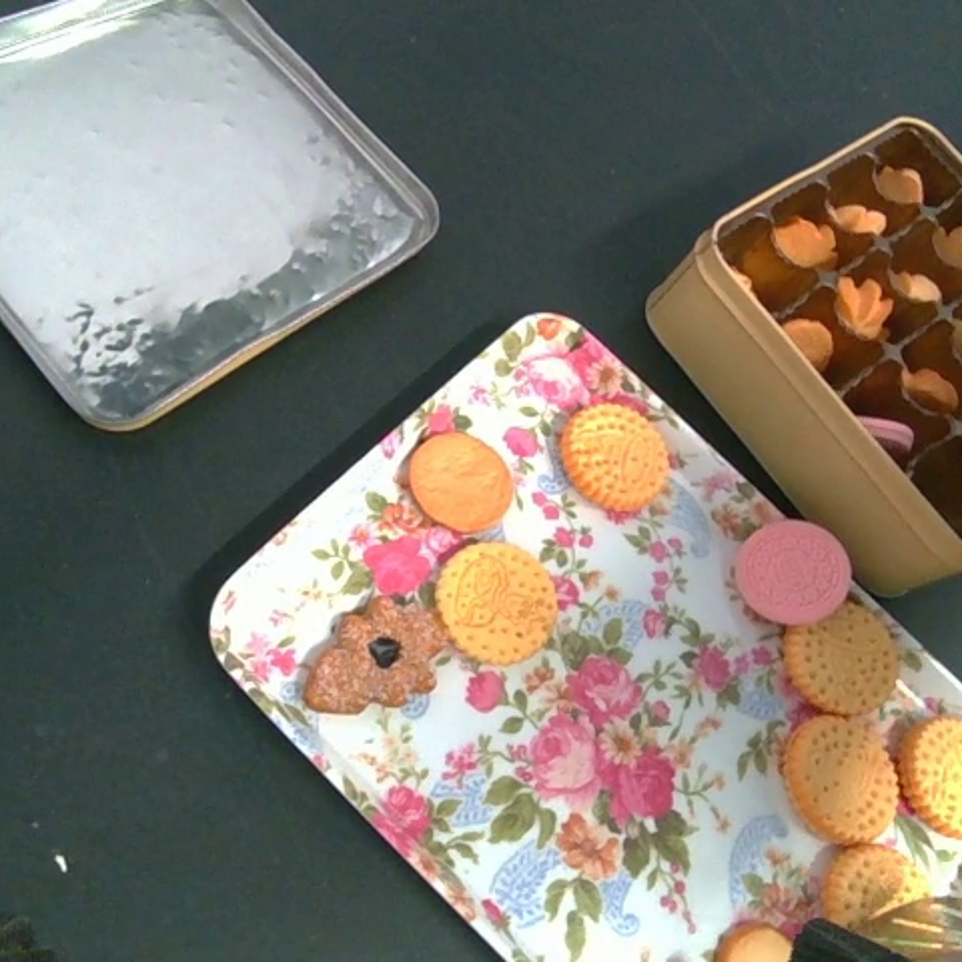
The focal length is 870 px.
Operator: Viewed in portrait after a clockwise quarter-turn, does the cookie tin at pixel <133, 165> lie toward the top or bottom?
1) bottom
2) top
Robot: 2
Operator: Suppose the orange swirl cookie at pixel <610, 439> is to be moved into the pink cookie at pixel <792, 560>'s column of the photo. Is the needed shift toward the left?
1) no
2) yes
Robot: 1
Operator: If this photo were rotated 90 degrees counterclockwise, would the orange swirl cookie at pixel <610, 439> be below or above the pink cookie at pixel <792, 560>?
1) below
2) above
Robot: 1
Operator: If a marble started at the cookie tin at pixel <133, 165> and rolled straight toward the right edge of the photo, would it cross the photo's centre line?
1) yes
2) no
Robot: 1
